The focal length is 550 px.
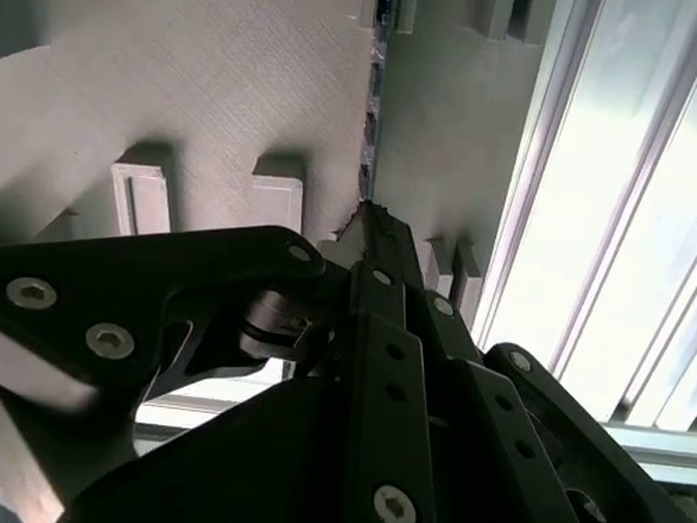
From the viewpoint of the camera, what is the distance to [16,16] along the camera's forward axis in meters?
0.164

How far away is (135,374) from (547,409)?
0.081 meters

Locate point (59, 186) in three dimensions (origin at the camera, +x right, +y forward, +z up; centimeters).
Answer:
(-10.7, 20.2, 2.8)

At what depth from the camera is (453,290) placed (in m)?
0.203

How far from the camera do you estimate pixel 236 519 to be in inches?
2.47

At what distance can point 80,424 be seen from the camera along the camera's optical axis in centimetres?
7.2

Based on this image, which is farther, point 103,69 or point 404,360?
point 103,69

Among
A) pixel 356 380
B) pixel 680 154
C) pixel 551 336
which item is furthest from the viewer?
pixel 551 336

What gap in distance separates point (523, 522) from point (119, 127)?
0.176 meters

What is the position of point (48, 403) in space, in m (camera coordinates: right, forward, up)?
(-0.040, 0.071, -0.019)

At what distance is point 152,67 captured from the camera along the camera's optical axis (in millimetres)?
180

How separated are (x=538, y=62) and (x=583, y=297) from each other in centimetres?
10.1

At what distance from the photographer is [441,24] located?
0.173m

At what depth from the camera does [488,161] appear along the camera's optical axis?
0.195m

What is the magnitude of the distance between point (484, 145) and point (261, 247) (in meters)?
0.108

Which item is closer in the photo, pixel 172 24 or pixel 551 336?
pixel 172 24

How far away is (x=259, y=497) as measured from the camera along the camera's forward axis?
6.7 cm

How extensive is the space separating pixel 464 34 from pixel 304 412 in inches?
5.41

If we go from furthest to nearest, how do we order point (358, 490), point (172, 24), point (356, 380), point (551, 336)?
point (551, 336) > point (172, 24) > point (356, 380) > point (358, 490)

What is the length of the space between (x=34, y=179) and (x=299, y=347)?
14.4cm

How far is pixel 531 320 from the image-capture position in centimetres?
23.5

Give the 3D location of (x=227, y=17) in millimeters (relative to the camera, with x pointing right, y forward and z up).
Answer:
(-37, 172, 76)
